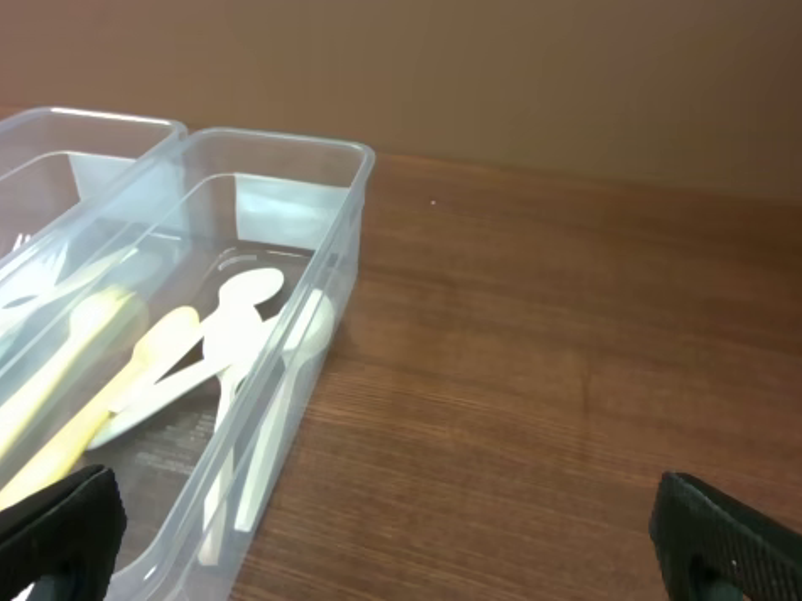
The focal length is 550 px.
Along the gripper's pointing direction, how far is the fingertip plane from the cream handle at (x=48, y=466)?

12.7 centimeters

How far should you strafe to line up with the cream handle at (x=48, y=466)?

16.1 centimeters left

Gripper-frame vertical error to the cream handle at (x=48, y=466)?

10.9 centimeters down

